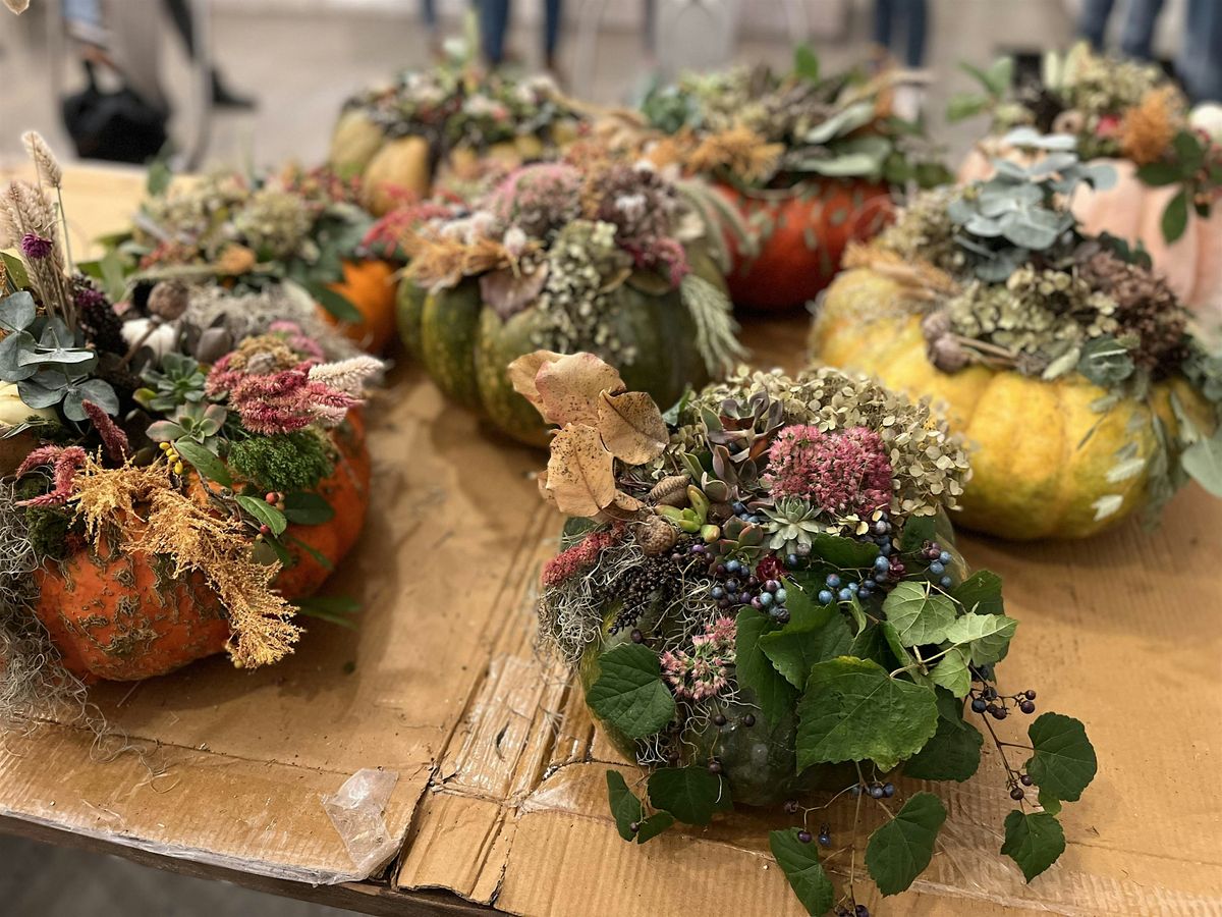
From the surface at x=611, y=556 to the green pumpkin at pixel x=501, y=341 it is 0.27 m.
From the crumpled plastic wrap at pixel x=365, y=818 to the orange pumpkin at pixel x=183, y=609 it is 0.18 m.
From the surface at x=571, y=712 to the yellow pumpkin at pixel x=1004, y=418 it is 0.38 m.
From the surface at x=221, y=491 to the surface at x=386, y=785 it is 0.22 m.
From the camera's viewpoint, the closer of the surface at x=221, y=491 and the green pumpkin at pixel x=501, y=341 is the surface at x=221, y=491.
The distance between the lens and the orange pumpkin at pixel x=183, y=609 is 0.95 m.
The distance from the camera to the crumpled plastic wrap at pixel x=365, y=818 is 0.92 m.
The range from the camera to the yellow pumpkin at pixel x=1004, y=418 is 1.05 m.
